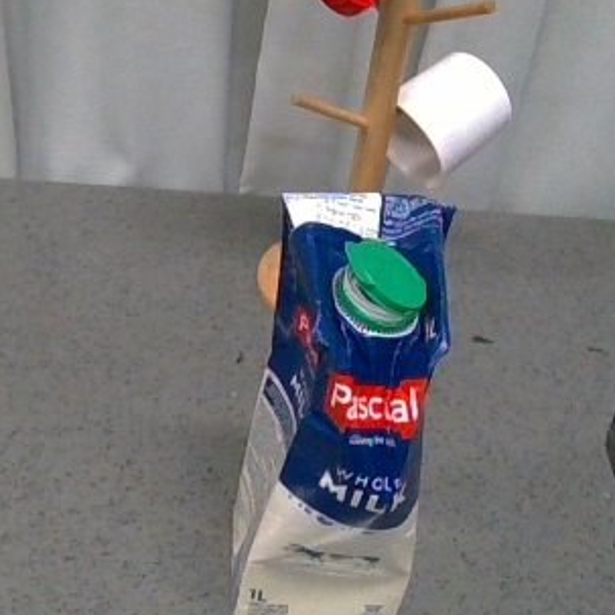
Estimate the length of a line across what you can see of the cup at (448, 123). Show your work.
Real size ~ 6.3 cm
Edges: (411, 81), (474, 152)
Apparent size = sqrt((474 - 411)**2 + (152 - 81)**2) = 95 px
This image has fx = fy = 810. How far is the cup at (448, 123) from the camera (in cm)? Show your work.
Depth = focal length * real size / apparent size = 810 * 6.3 / 95 = 53.7 cm
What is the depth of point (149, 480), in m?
0.45
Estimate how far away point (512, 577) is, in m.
0.41
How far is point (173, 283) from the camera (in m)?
0.60
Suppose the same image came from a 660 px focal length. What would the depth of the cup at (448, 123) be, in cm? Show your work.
Depth = focal length * real size / apparent size = 660 * 6.3 / 95 = 43.8 cm
